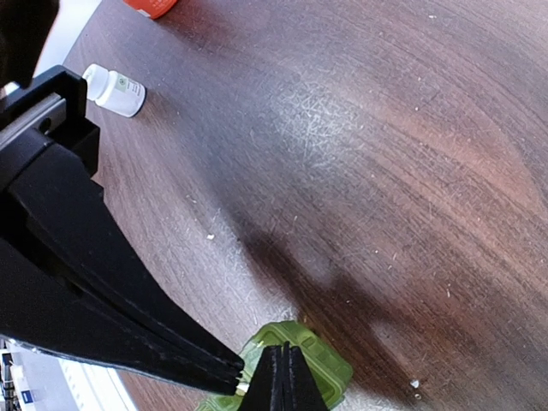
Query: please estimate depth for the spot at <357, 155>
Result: 4.7 inches
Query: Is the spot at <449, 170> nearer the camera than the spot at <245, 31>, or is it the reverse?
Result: the spot at <449, 170>
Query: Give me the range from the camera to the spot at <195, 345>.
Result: 2.6 inches
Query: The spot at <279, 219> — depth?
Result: 5.2 inches
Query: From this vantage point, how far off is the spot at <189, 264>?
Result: 6.1 inches
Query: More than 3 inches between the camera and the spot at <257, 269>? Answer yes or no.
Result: yes
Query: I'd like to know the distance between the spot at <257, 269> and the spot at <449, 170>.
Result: 3.7 inches
